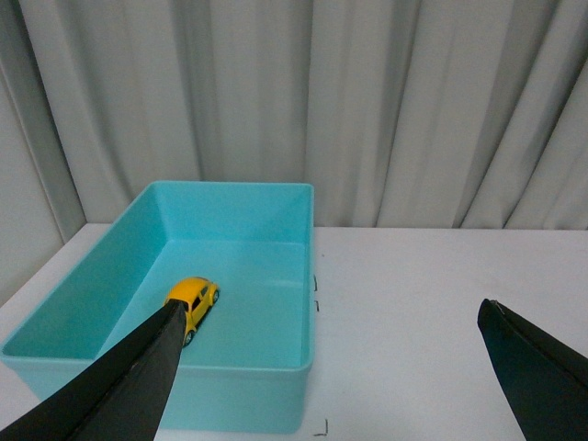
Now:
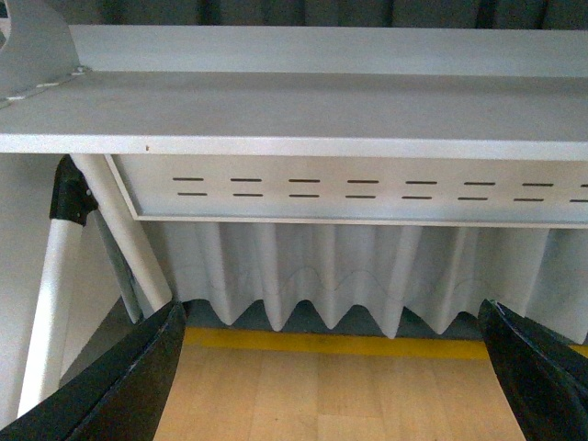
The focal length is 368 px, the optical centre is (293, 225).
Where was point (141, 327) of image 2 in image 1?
on the gripper
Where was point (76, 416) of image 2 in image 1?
on the gripper
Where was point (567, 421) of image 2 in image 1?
on the gripper
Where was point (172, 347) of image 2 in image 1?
on the gripper
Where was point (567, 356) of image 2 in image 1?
on the gripper
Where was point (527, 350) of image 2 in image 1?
on the gripper
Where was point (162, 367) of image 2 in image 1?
on the gripper
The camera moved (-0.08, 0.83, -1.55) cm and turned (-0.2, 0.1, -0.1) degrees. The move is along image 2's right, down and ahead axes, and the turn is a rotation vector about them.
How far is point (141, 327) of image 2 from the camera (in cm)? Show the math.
Match in image 1: it moves with the camera, so can't triangulate
Estimated depth ≈ 8.4 cm
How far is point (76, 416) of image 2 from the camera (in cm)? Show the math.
Match in image 1: it moves with the camera, so can't triangulate
Estimated depth ≈ 6.2 cm
